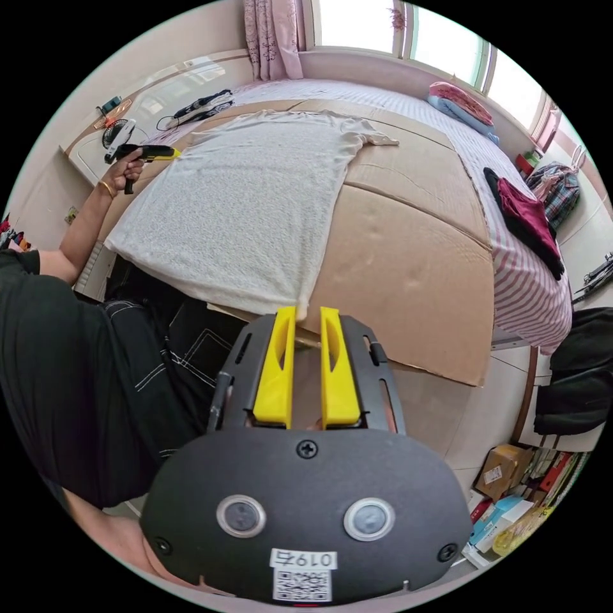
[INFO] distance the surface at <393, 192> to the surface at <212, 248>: 33.7 cm
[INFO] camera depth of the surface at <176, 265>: 25.0 cm
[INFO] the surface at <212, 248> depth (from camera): 25.2 cm
